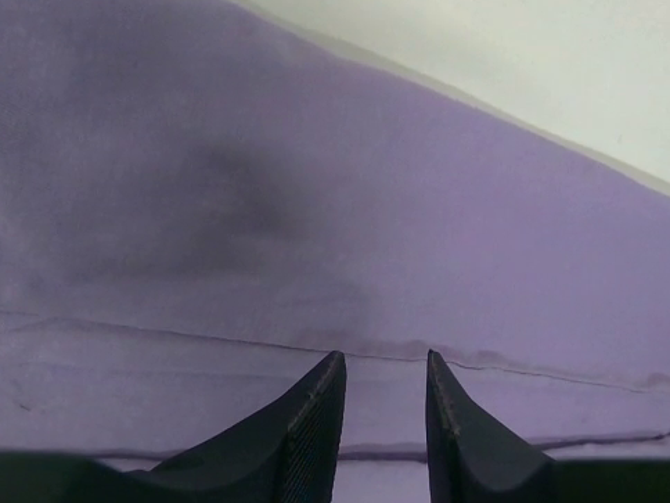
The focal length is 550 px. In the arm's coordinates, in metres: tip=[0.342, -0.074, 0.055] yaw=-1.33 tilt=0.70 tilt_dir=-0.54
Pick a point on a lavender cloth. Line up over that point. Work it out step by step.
Lavender cloth: at (208, 204)
Spot straight below the gripper: (319, 303)
Offset right in the image ~ -0.032 m
Offset up in the image ~ 0.038 m
Image right, in the arm's axes = (cos(yaw), sin(yaw)) = (cos(-1.33), sin(-1.33)) = (0.238, -0.971)
Image up, in the arm's axes = (-sin(yaw), cos(yaw)) = (0.971, 0.238)
Move = offset right * image right + offset up * image up = -0.032 * (0.238, -0.971) + 0.038 * (0.971, 0.238) = (0.029, 0.040) m
New position = tip + move = (0.342, -0.074) + (0.029, 0.040) = (0.371, -0.034) m
Length of the move = sqrt(0.029**2 + 0.040**2) = 0.049 m
Lined up to begin with (within 0.02 m)? 0.049 >= 0.02, so no
